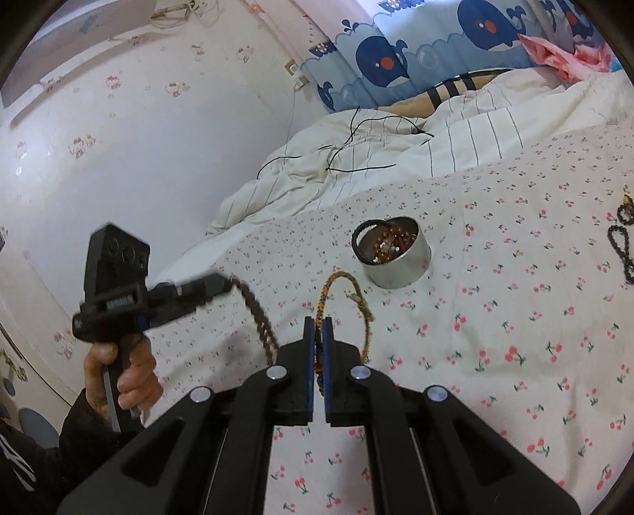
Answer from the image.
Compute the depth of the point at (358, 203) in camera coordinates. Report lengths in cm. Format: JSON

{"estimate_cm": 54.5}

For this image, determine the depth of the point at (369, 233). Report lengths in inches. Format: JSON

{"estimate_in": 14.1}

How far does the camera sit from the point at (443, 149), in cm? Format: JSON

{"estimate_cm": 44.8}

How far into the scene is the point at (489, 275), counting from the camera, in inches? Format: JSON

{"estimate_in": 8.3}

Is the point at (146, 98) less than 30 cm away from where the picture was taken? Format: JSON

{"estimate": false}

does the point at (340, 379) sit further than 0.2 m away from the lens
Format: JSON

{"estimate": false}

